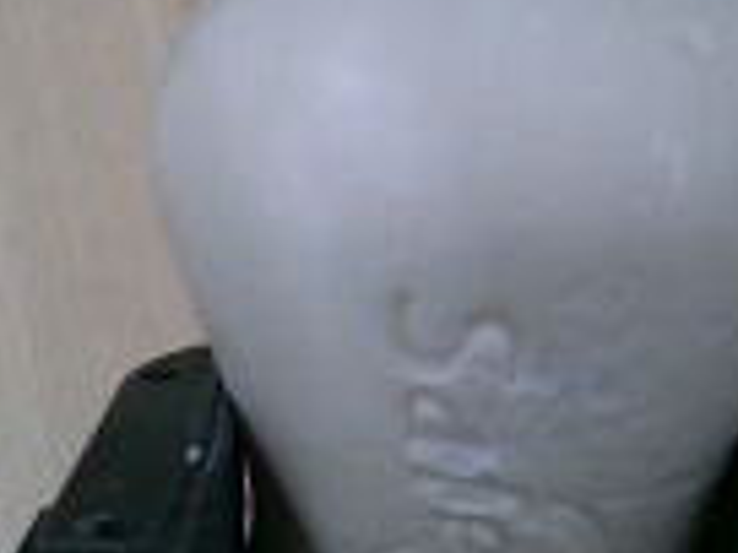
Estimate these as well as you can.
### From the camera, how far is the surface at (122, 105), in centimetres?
Depth: 19 centimetres.

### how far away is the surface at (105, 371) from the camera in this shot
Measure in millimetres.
Maybe 180 millimetres.

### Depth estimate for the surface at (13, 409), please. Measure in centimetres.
I'd estimate 18 centimetres.

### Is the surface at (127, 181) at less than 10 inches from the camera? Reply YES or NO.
YES

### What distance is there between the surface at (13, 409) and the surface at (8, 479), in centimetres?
My estimate is 1 centimetre.

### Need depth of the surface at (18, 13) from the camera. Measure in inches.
8 inches or so.

